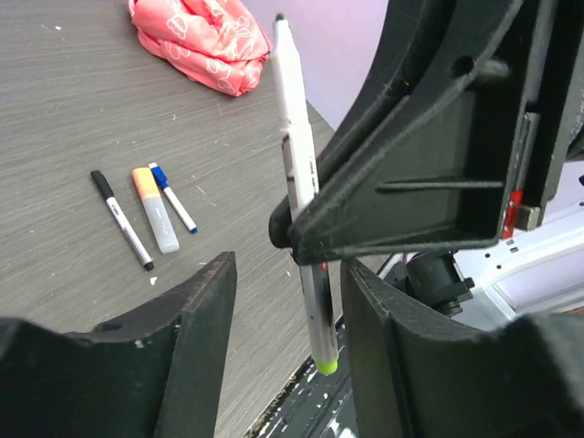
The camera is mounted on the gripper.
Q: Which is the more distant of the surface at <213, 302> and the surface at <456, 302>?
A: Farther: the surface at <456, 302>
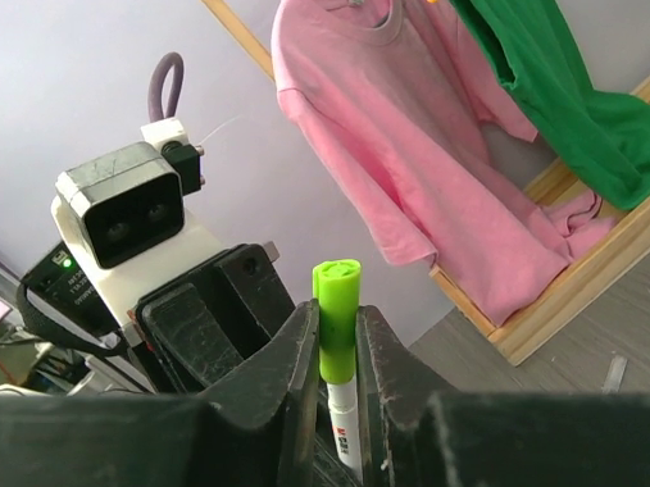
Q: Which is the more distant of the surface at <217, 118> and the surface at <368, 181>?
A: Farther: the surface at <217, 118>
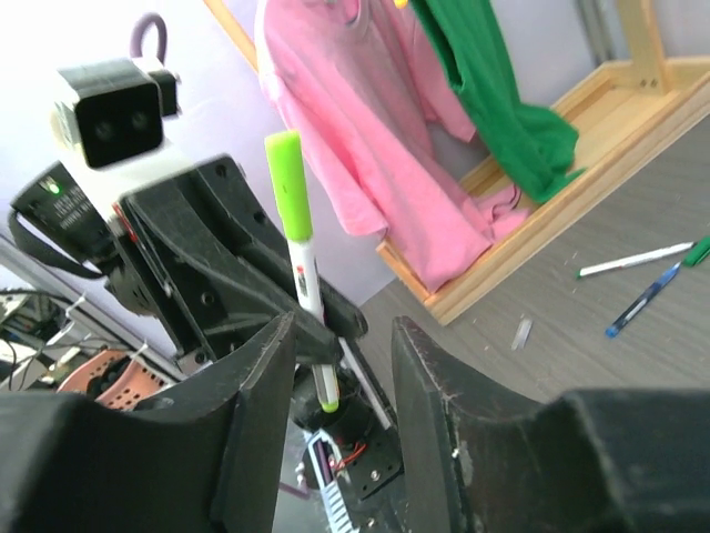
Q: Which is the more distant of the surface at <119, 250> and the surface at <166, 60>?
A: Farther: the surface at <166, 60>
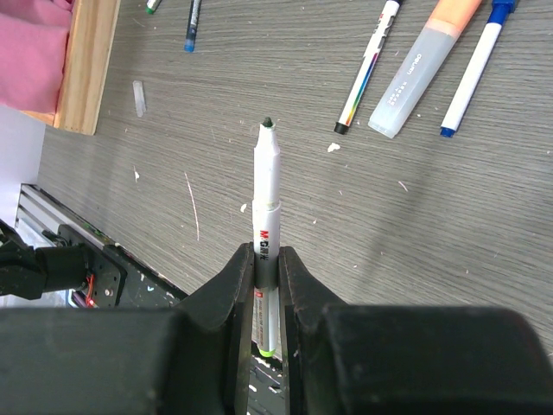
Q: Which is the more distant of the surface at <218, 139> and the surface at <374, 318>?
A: Farther: the surface at <218, 139>
